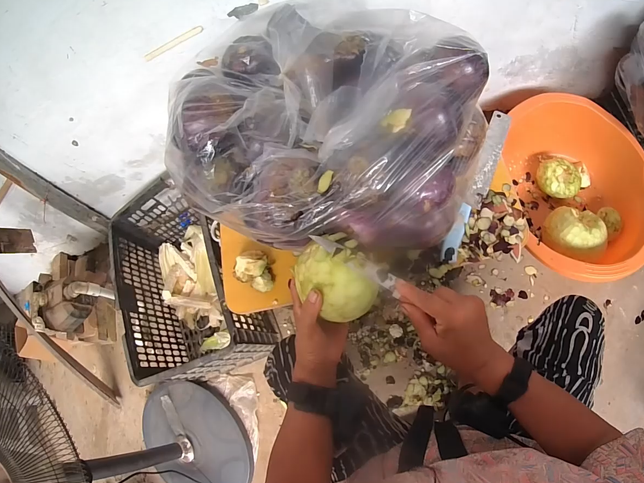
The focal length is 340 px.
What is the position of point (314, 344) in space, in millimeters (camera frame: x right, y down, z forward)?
(-12, 122, 389)

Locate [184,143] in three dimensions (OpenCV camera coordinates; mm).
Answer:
(-172, -116, 375)

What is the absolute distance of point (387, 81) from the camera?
0.37 metres

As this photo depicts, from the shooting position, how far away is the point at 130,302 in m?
0.77

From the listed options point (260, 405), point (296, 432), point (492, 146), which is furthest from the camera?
point (260, 405)

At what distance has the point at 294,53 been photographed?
16.65 inches

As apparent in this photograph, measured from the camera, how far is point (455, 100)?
358mm

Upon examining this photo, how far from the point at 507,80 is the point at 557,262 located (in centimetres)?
53.9

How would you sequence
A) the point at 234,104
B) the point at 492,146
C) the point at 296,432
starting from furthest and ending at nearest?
the point at 492,146 > the point at 234,104 > the point at 296,432

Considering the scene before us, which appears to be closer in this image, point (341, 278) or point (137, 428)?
point (341, 278)

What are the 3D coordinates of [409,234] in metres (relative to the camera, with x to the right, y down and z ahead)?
(0.133, -0.010, 0.501)

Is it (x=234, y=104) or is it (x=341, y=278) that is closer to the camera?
(x=341, y=278)

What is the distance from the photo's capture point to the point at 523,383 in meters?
0.29

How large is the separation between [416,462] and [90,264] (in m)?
1.31

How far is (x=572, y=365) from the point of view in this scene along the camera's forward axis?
1.135 feet

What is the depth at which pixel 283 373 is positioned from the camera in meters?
0.43

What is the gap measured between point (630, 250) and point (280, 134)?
815 millimetres

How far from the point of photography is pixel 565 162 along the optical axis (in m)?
0.72

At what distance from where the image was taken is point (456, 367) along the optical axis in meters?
0.32

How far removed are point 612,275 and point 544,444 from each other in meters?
0.51

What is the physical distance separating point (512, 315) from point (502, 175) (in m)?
0.39

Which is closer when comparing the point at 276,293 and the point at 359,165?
the point at 359,165

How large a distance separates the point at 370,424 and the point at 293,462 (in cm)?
14.6
